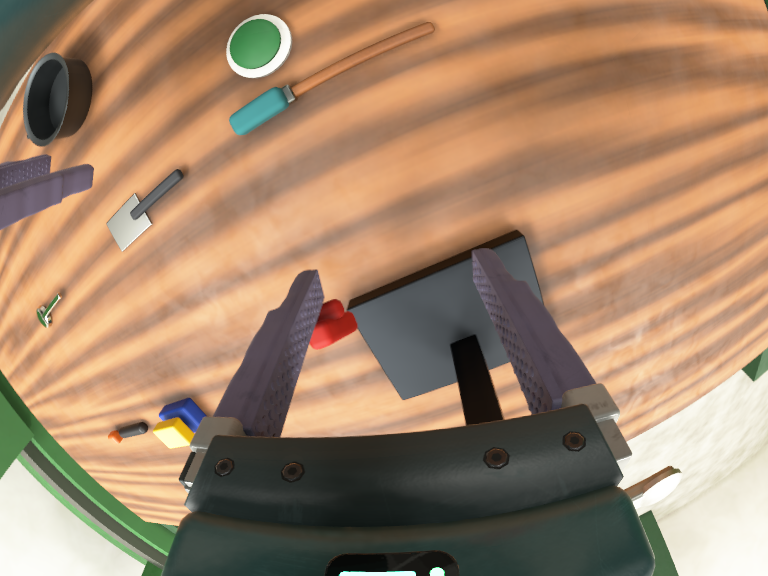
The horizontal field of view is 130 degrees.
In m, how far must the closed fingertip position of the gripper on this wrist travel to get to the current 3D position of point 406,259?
0.10

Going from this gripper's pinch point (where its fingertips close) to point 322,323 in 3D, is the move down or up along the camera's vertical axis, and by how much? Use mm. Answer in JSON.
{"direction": "down", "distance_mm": 25}

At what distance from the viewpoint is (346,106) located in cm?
21.7

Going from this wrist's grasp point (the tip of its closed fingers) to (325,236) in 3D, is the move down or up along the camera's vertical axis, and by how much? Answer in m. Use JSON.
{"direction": "up", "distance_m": 0.033}

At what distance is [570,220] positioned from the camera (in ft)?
0.80

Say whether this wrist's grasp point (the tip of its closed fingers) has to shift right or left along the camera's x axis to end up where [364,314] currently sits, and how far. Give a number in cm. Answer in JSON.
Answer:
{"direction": "left", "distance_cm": 2.2}

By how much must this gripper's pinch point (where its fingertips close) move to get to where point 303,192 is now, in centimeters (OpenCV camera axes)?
(-6.7, -6.6, 7.7)

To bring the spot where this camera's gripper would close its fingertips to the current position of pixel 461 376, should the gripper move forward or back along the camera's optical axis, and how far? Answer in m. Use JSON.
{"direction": "forward", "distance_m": 0.069}

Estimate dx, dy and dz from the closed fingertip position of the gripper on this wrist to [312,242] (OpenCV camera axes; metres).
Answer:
(-0.063, -0.029, 0.095)

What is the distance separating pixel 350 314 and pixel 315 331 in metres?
0.04

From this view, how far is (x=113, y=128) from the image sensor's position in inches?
8.58

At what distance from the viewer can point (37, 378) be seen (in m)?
0.39

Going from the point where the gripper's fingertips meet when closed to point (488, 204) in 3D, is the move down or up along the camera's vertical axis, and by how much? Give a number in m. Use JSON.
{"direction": "up", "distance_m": 0.056}

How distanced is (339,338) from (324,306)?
0.02m

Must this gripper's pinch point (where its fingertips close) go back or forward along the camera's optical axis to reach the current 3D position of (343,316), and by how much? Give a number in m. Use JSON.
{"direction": "forward", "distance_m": 0.030}

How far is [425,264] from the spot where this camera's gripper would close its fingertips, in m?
0.10

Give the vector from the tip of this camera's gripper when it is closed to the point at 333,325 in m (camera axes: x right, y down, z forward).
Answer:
(-0.033, 0.027, 0.011)

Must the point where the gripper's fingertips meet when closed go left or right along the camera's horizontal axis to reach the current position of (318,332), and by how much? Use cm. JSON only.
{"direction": "left", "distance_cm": 4.0}

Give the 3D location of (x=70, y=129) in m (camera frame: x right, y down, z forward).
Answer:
(-0.302, -0.153, 0.200)
